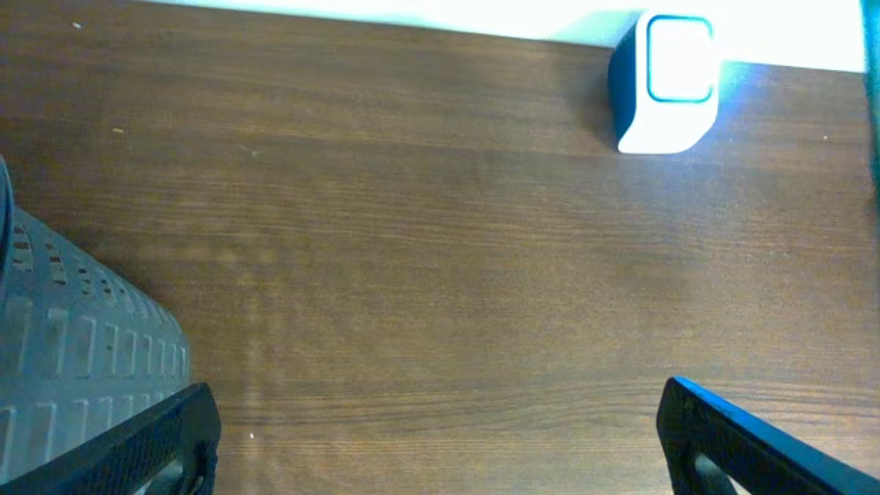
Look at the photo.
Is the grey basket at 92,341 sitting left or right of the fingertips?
left

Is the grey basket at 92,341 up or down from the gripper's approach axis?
down

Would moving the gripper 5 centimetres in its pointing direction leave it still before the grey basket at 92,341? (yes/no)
yes

